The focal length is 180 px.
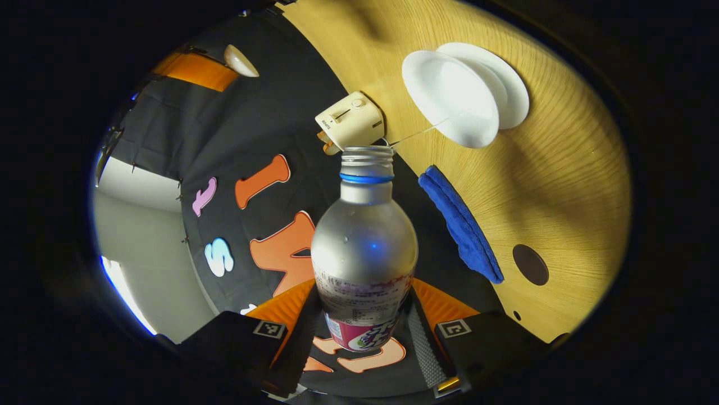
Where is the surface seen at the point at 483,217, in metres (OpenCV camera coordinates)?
(0.222, 0.024, 0.266)

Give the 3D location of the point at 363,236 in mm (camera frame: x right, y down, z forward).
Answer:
(2, 16, 80)

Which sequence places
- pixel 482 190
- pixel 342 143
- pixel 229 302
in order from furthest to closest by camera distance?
pixel 229 302
pixel 342 143
pixel 482 190

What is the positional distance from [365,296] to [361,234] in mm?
37

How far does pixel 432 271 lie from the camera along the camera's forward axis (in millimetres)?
442

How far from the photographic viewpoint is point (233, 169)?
25.53 inches

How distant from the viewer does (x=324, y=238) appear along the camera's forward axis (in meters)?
0.085

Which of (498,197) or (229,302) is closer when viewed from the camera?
(498,197)

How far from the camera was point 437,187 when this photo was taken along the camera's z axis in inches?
13.58

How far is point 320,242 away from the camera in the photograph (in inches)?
3.42

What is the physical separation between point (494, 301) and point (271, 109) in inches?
44.45

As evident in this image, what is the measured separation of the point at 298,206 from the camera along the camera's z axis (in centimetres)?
63.4

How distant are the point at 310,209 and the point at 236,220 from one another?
0.386 meters

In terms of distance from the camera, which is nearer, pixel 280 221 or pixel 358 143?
pixel 358 143

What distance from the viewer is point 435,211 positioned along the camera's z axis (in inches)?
19.71

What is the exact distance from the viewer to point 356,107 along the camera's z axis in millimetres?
383

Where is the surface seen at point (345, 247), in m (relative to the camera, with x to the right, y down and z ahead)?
(-0.006, 0.022, 0.079)

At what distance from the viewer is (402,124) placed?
354 mm

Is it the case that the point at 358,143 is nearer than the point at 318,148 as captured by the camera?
Yes

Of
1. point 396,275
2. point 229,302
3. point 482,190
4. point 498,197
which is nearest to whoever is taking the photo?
point 396,275

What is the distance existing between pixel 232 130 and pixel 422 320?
3.041 feet

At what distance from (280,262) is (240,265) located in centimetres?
24.5

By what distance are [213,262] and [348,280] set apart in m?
0.963
